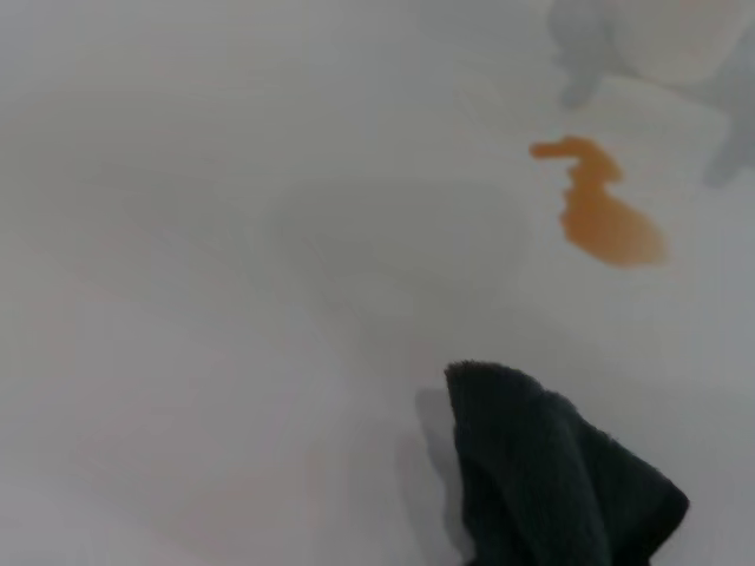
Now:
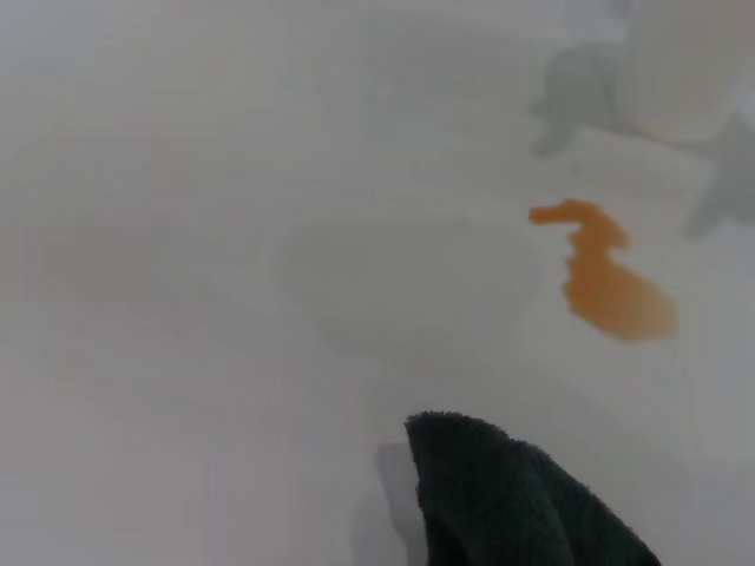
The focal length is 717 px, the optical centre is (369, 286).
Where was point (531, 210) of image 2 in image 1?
[532, 145]
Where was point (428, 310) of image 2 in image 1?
[434, 237]
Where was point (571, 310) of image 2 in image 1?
[568, 238]
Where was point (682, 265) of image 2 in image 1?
[673, 199]
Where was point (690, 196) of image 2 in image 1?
[683, 135]
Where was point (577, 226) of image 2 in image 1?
[575, 161]
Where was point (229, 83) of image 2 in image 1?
[240, 19]
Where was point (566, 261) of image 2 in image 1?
[564, 193]
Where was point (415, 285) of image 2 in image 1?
[421, 214]
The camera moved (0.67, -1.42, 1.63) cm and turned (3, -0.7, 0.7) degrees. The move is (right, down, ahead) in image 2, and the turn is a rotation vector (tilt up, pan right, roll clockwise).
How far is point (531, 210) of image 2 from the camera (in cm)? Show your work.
In image 1: (532, 145)
Lens distortion: small
Corrected for the turn = (532, 145) rotated by (-3, 0.7, -0.7) degrees = (538, 181)
Disparity in y = 181 - 210 = -29 px
Pixels from centre = 181 - 286 = -105 px
Depth = (focal length * move down - pixels from centre * move ahead) / disparity = (717 * (-1.42) - (-105) * 1.63) / (-29) = (-1018.14 - (-171.15)) / (-29) = -846.99 / (-29) = 29.2 cm
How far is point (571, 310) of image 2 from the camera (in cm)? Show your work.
In image 1: (568, 238)
Lens distortion: small
Corrected for the turn = (568, 238) rotated by (-3, 0.7, -0.7) degrees = (577, 273)
Disparity in y = 273 - 310 = -37 px
Pixels from centre = 273 - 286 = -13 px
Depth = (focal length * move down - pixels from centre * move ahead) / disparity = (717 * (-1.42) - (-13) * 1.63) / (-37) = (-1018.14 - (-21.19)) / (-37) = -996.95 / (-37) = 26.9 cm
